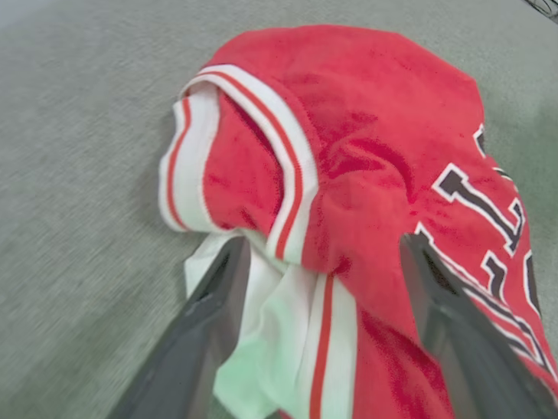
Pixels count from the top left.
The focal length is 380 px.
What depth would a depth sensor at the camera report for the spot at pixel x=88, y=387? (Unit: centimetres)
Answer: 16.0
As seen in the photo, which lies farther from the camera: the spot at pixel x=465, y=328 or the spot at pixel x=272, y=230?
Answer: spot at pixel x=272, y=230
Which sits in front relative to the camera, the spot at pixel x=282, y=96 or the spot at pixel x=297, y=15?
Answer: spot at pixel x=282, y=96
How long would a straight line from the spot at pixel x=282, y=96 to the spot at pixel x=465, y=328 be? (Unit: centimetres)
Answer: 14.4
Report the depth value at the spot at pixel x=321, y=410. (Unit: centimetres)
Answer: 14.0
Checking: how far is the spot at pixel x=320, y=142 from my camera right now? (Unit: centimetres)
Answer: 18.0
